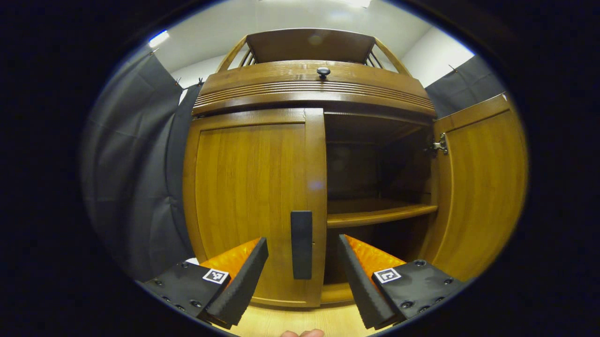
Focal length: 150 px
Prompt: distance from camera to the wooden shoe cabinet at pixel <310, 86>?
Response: 23.4 cm.

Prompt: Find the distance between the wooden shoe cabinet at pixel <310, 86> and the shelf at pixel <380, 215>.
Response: 29.3 cm.

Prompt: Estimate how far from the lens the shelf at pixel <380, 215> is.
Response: 23.0 cm.

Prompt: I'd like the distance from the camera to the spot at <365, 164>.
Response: 58.6 cm.

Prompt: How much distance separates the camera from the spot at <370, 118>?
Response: 27.2 cm.

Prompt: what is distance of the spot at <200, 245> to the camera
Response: 22.2 cm.

